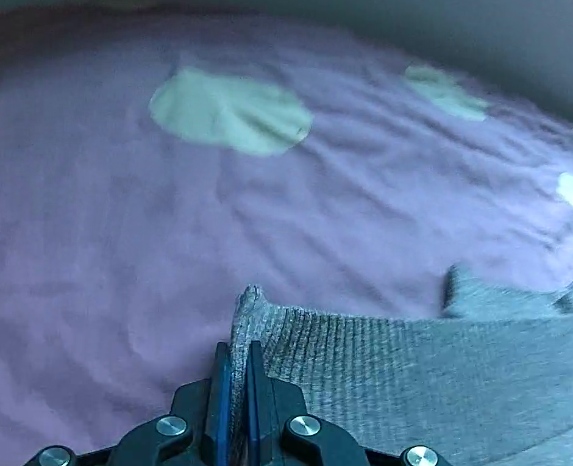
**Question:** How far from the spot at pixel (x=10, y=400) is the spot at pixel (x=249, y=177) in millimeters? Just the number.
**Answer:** 145

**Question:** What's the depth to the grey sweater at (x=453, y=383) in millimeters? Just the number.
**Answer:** 144

